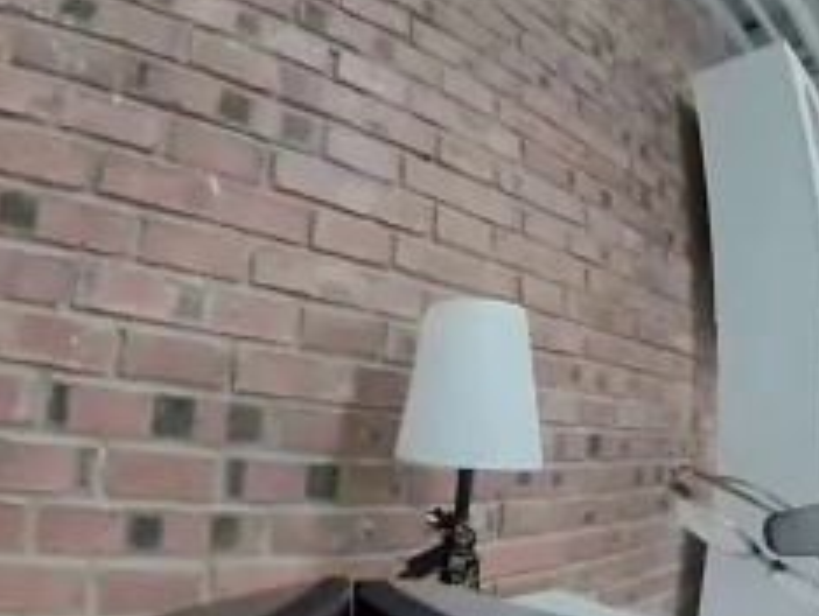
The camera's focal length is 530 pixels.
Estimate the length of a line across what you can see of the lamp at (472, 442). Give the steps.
Physical size ≈ 14.9 cm
Endpoints: (397, 442), (540, 442)
Apparent size = 540 - 397 = 143 px
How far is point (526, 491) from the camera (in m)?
0.76
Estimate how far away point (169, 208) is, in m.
0.53
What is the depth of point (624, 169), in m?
1.00
